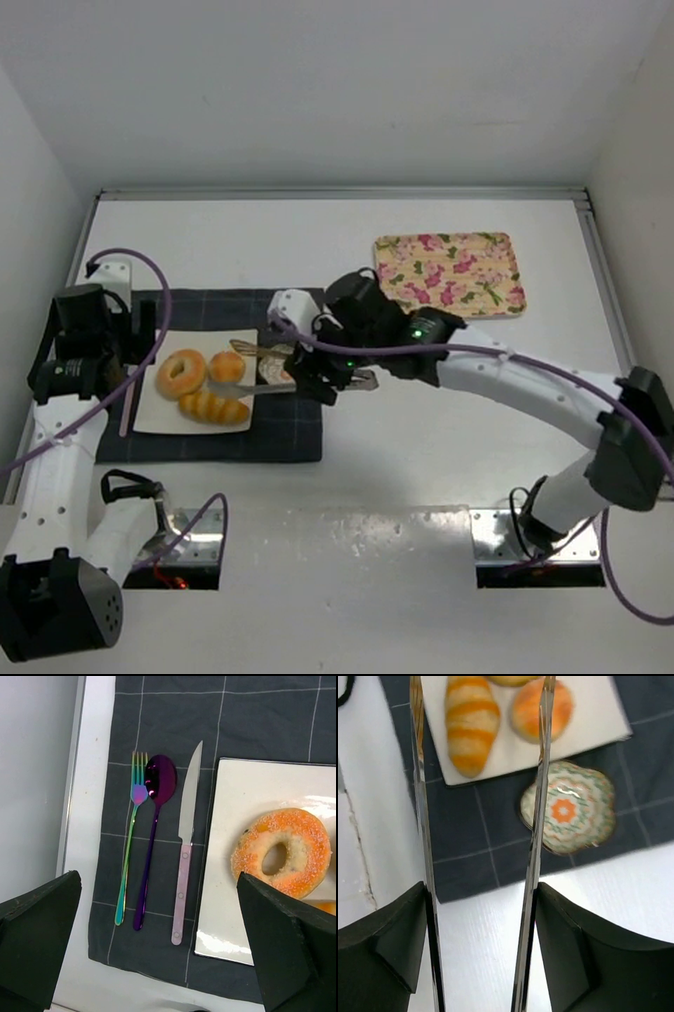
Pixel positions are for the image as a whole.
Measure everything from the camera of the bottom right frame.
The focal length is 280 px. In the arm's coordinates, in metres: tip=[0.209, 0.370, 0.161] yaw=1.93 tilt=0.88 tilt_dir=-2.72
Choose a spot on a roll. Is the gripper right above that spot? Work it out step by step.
Roll: at (471, 725)
Going straight down, the gripper lands at: (493, 869)
Gap right in the picture: about -0.021 m
Gap up in the picture: about 0.151 m
Picture right, in the arm's axes = (cos(yaw), sin(yaw)) = (cos(1.93), sin(1.93)) = (-0.352, 0.936)
Picture up, in the arm's axes = (-sin(yaw), cos(yaw)) = (-0.936, -0.352)
Move = gap right * picture right + gap up * picture up = -0.021 * (-0.352, 0.936) + 0.151 * (-0.936, -0.352) = (-0.134, -0.073) m
New position = tip + move = (0.209, 0.370) + (-0.134, -0.073) = (0.075, 0.297) m
Length of the move = sqrt((-0.134)^2 + (-0.073)^2) = 0.153 m
Lined up (within 0.02 m)? 0.153 >= 0.02, so no
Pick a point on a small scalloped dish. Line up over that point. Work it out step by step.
Small scalloped dish: at (565, 810)
Going straight down, the gripper lands at: (493, 869)
Gap right in the picture: about 0.083 m
Gap up in the picture: about 0.068 m
Picture right, in the arm's axes = (cos(yaw), sin(yaw)) = (cos(1.93), sin(1.93)) = (-0.352, 0.936)
Picture up, in the arm's axes = (-sin(yaw), cos(yaw)) = (-0.936, -0.352)
Move = gap right * picture right + gap up * picture up = 0.083 * (-0.352, 0.936) + 0.068 * (-0.936, -0.352) = (-0.093, 0.054) m
New position = tip + move = (0.209, 0.370) + (-0.093, 0.054) = (0.116, 0.424) m
Length of the move = sqrt((-0.093)^2 + 0.054^2) = 0.108 m
Lined up to begin with (within 0.02 m)? 0.108 >= 0.02, so no
